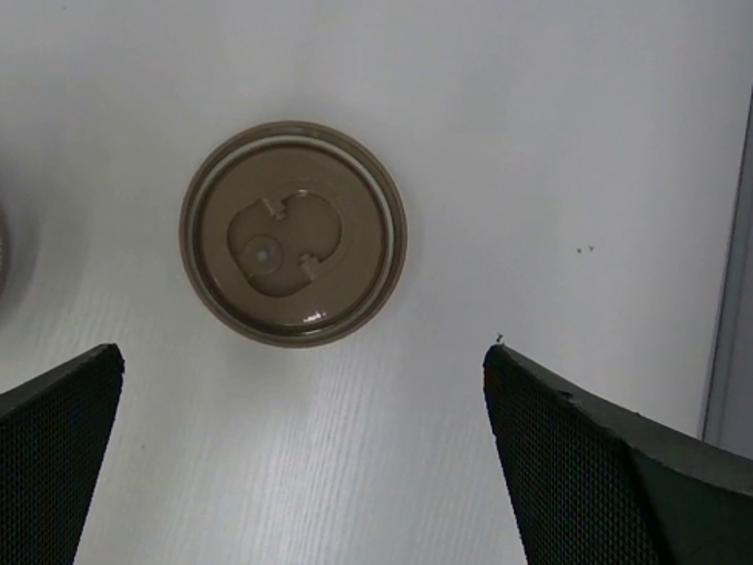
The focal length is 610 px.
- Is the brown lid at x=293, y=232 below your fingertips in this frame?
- No.
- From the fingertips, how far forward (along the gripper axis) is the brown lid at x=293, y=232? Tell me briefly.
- Estimated 14 cm.
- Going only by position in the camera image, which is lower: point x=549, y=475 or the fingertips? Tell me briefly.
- Point x=549, y=475 is lower in the camera image.
